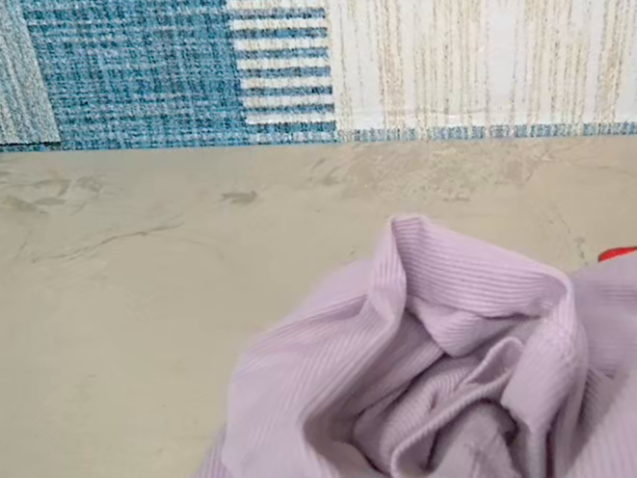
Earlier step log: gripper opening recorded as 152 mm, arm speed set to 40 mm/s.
**From where this photo was taken, how far away is the lilac cloth at [538, 444]?**
Roughly 145 millimeters from the viewpoint.

**How far is the spot at pixel [67, 183] from where the picture was taken?**
Looks like 472 millimeters.

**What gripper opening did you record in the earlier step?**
The gripper opening I recorded was 152 mm.

**depth of the spot at pixel [623, 92]**
Close to 462 millimeters.

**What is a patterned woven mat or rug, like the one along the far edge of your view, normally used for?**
It is normally used to cover and decorate a surface such as a floor.

**For the log: distance between the spot at pixel [328, 391] and the lilac cloth at [538, 444]?**
Close to 52 millimeters.

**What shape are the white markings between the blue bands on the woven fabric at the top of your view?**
Thin horizontal stripes

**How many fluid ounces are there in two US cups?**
There are 16 US fluid ounces in two US cups.

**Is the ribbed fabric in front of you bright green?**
No, the ribbed fabric is a pale purple colour.

